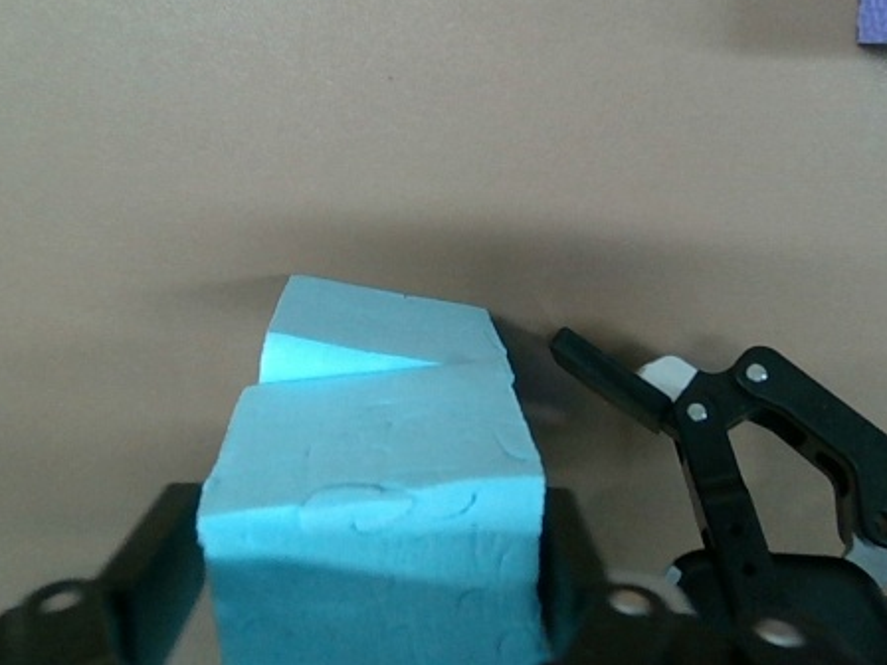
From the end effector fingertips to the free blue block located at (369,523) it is 4.4 centimetres.
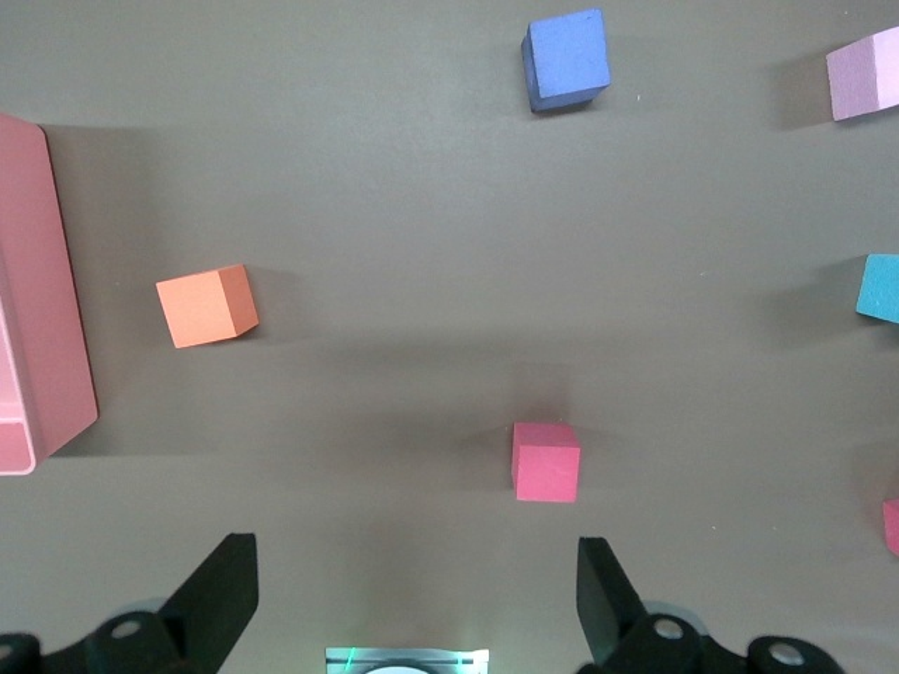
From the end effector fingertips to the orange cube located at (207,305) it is 39.9 centimetres.
